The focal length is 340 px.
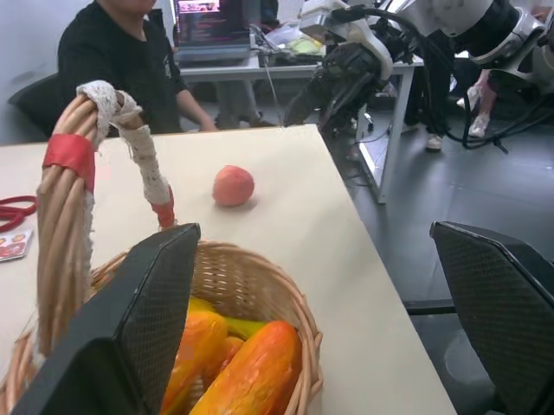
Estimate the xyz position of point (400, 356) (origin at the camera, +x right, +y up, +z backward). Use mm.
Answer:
(117, -140, -318)

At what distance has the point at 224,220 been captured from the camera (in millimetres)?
499

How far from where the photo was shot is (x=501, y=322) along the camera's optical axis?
0.234ft

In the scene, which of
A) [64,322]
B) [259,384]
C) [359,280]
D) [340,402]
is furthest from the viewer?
[359,280]

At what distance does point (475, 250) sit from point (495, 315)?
1.5 centimetres

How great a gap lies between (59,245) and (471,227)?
0.355ft

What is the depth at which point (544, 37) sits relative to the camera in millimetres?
305

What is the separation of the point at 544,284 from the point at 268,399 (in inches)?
7.18

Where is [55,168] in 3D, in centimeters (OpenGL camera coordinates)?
(-6.3, 1.1, -9.7)

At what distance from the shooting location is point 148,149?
0.660 feet

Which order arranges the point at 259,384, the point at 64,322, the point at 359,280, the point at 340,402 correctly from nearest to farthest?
the point at 64,322 < the point at 259,384 < the point at 340,402 < the point at 359,280

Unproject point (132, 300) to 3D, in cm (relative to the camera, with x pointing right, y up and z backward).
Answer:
(-2.5, -1.7, -6.1)

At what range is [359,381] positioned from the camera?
300 millimetres

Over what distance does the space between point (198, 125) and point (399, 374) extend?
0.989 metres

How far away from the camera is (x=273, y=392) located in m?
0.207

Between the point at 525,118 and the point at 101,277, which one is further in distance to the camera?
the point at 525,118

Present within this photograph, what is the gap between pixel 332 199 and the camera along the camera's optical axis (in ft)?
1.764

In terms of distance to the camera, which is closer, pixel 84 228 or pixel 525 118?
pixel 84 228

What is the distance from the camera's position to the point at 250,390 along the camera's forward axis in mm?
203

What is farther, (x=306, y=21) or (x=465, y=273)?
(x=306, y=21)

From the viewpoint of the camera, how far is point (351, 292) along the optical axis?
0.383 m

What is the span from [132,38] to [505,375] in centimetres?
104.8

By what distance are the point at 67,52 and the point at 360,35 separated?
0.819m
